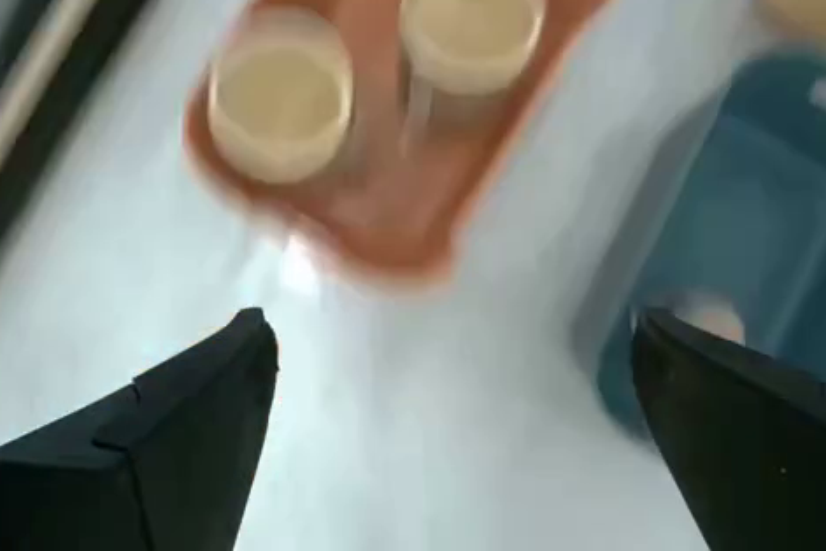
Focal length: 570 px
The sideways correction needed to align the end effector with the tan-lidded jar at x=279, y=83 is 0.058 m left.
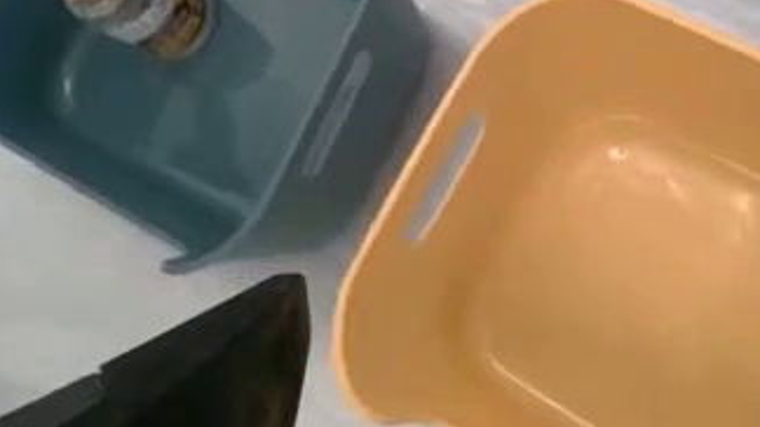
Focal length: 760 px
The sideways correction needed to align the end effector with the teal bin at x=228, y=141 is 0.130 m left.
